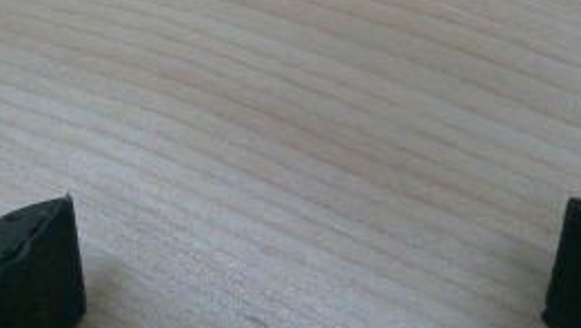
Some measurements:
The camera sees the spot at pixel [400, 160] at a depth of 11.1 cm.
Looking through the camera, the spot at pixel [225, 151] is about 11.1 cm away.
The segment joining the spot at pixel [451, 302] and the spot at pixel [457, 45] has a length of 6.8 cm.
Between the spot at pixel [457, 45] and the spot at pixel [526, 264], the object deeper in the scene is the spot at pixel [457, 45].
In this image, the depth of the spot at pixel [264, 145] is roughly 11.2 cm.
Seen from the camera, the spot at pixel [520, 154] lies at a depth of 11.3 cm.
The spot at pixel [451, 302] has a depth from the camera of 9.6 cm.
